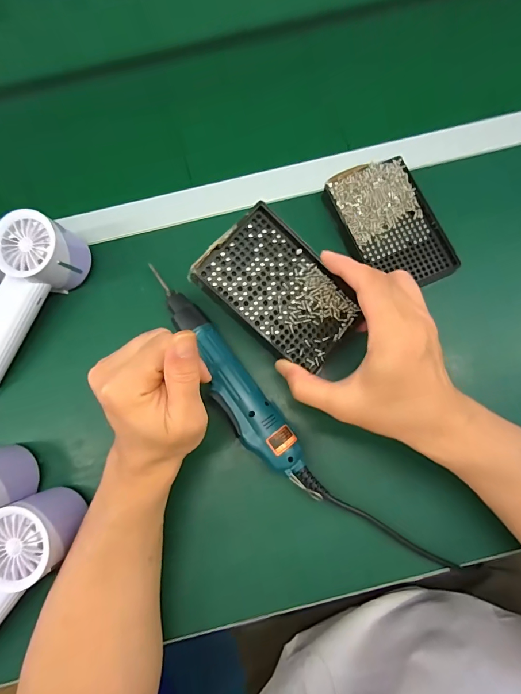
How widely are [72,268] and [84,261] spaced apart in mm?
23

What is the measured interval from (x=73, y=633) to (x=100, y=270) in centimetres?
32.6

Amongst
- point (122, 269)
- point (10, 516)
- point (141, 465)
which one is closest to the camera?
point (141, 465)

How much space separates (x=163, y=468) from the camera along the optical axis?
285mm

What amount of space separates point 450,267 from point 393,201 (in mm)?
90

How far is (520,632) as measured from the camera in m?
0.312

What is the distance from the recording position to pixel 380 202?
39.0cm

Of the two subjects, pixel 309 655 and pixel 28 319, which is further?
pixel 28 319

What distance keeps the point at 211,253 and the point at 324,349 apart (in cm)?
12.6

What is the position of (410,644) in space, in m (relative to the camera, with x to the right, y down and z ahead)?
(0.127, 0.251, 0.316)

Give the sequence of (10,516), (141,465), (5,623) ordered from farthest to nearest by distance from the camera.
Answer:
(5,623), (10,516), (141,465)

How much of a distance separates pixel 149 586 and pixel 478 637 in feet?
0.873

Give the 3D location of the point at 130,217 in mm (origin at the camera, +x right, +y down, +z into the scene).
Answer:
(-145, -144, 416)

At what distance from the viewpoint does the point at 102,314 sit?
0.438 metres

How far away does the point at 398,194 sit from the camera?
0.391 m

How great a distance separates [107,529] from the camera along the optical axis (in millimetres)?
274

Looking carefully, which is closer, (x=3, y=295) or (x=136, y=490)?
(x=136, y=490)

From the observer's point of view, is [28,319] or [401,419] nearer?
[401,419]

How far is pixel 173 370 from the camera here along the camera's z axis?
0.231 m

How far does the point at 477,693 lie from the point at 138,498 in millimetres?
266

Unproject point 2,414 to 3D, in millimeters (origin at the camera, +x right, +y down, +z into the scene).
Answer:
(-316, 83, 459)

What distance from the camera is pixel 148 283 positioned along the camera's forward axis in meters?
0.445

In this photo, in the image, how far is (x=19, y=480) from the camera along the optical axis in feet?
1.097
